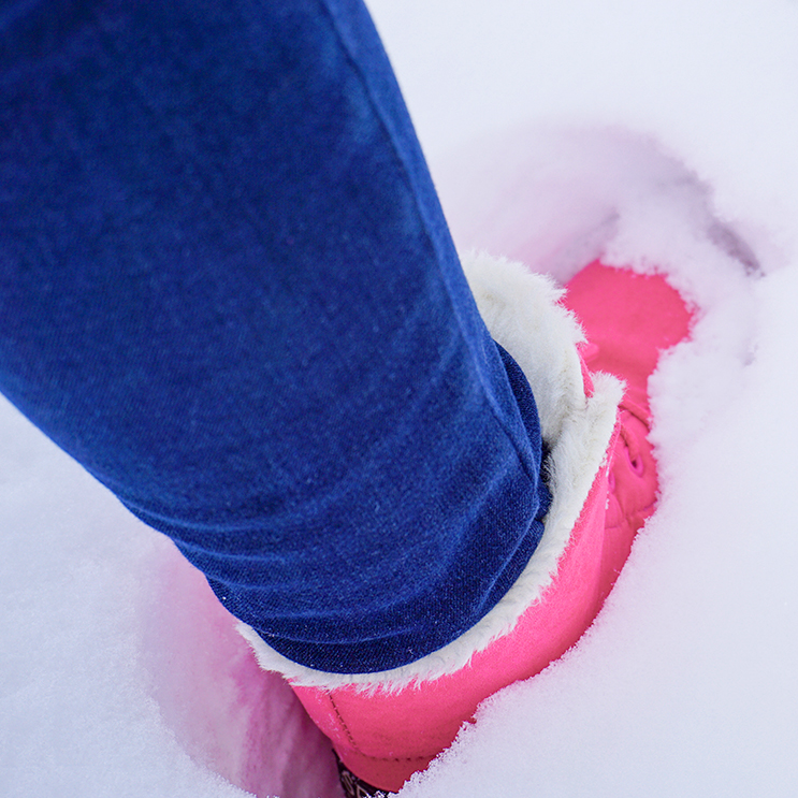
Does the pink boot at x=571, y=532 lie beyond 0.82 m of the camera? (Y/N)
N
Which of the two, the white faux fur lining or the surface at x=279, y=345, is further from the camera?
The white faux fur lining lies farther out.
Where along the depth axis is the surface at x=75, y=521, counting from the camera?
Maybe 0.505 m.
Looking at this photo, what's the depth of the surface at x=117, y=235?
Somewhere near 0.221 m.
How far is the white faux fur lining at x=565, y=465 from the pink boot at x=571, y=532?
0.026 m or so.
